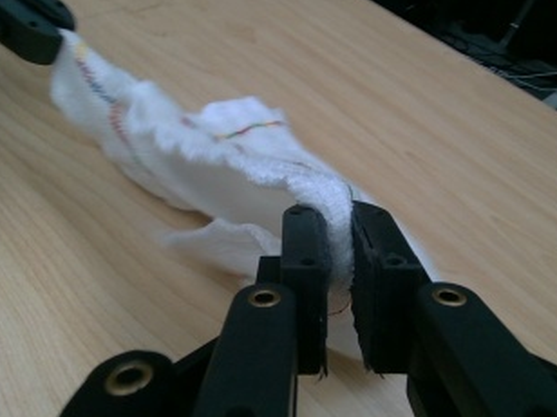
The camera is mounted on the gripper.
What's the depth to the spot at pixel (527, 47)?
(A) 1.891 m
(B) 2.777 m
A
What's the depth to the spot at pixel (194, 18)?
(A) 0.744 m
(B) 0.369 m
B
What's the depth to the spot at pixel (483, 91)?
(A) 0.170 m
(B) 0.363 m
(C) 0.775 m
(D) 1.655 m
B
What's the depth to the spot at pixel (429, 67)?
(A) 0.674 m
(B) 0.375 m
B
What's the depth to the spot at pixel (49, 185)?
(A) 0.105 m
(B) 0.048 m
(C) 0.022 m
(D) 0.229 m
D
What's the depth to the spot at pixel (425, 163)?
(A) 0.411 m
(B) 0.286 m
B
